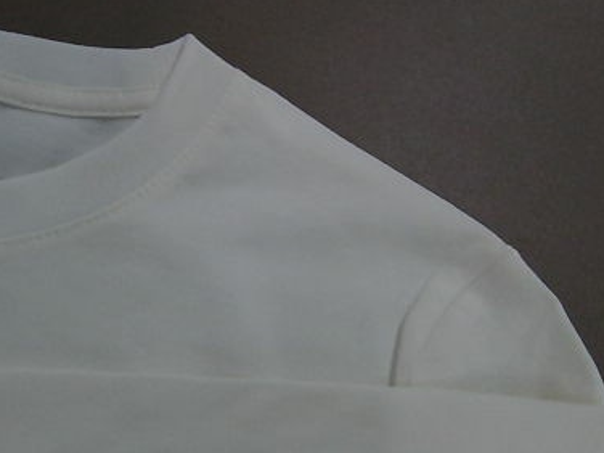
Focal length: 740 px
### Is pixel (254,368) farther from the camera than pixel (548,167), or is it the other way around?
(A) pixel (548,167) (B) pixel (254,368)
(A)

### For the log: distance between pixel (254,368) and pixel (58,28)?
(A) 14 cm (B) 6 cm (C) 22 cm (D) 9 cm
(A)

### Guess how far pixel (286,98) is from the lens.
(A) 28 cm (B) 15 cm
(A)

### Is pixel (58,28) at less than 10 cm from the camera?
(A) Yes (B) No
(B)

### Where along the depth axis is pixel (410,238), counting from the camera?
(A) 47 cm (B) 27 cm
(B)

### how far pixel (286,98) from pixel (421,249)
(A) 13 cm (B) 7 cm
(B)

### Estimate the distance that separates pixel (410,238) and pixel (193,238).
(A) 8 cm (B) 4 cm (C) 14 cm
(A)

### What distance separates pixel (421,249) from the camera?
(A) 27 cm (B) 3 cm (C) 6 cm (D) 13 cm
(A)

